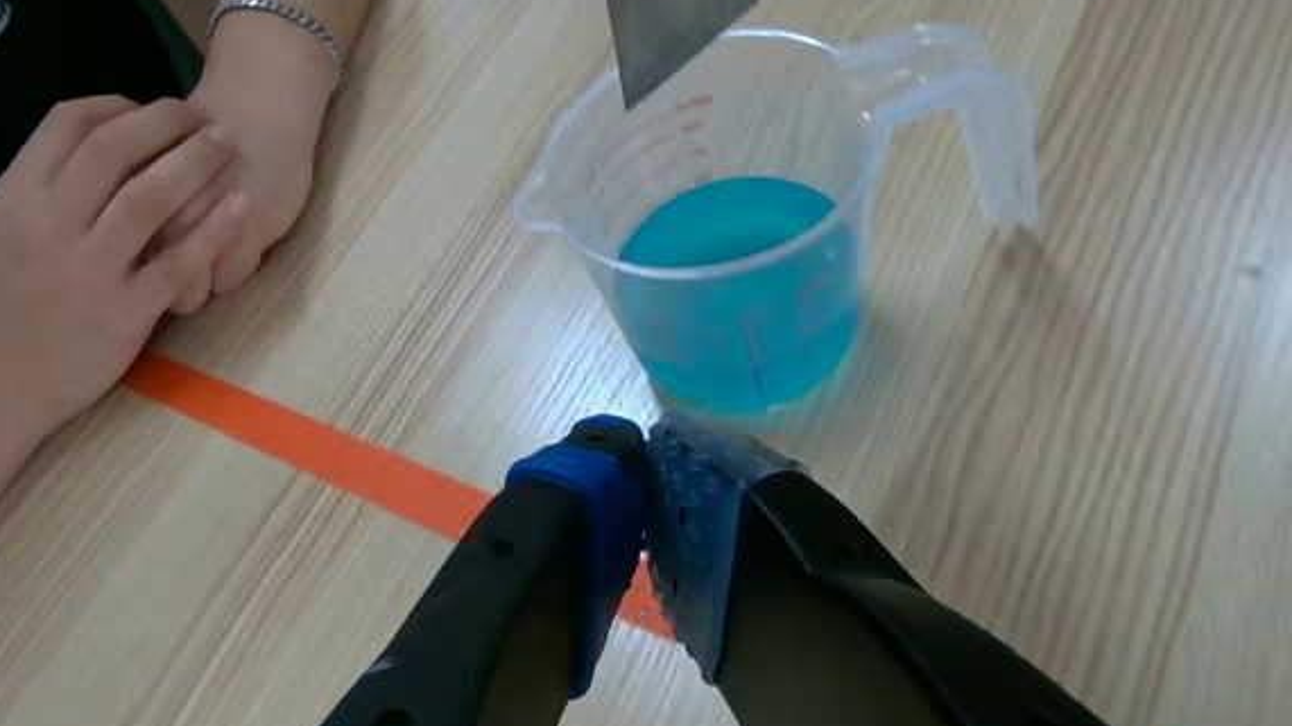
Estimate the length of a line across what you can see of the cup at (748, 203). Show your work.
Real span: about 12.0 cm
Edges: (610, 308), (973, 34)
Span in the image = sqrt((973 - 610)^2 + (308 - 34)^2) = 455 px
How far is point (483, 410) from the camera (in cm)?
32.1
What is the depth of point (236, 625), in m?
0.30
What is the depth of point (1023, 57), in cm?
33.2
